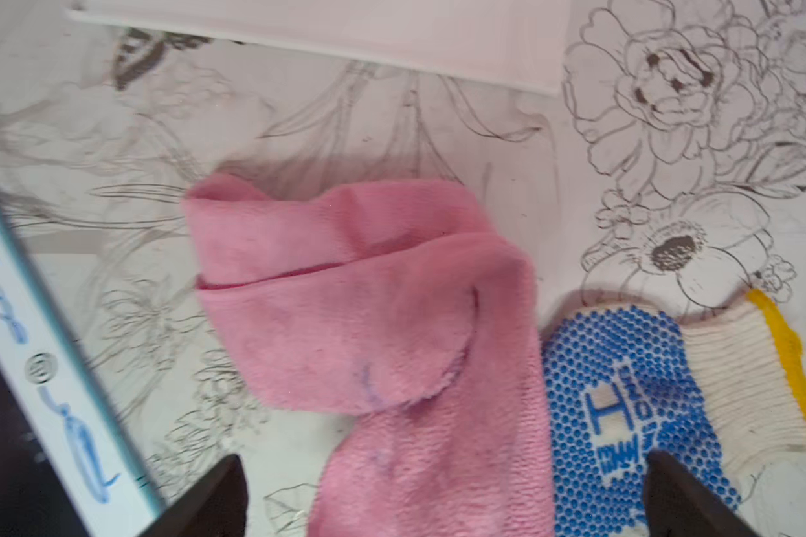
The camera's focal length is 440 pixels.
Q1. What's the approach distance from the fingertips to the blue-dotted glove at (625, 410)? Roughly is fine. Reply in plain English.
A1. The forward offset of the blue-dotted glove at (625, 410) from the gripper's fingertips along the tool axis is 78mm.

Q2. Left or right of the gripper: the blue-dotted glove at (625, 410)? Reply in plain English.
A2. To bring the tool in line with the blue-dotted glove at (625, 410), nudge it right.

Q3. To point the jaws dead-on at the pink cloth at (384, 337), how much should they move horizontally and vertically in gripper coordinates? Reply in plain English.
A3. In the gripper frame, pointing the fingers straight at the pink cloth at (384, 337) calls for a shift of 24mm to the left and 23mm down.

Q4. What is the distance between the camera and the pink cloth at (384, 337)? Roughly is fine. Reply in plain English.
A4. From the viewpoint of this photo, the pink cloth at (384, 337) is 171mm away.

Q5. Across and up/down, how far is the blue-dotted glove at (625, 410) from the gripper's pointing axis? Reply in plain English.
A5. The in-plane displacement from the gripper axis to the blue-dotted glove at (625, 410) amounts to 79mm to the right and 63mm down.

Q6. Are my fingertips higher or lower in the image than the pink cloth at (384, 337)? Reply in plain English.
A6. The fingertips are lower in the image.

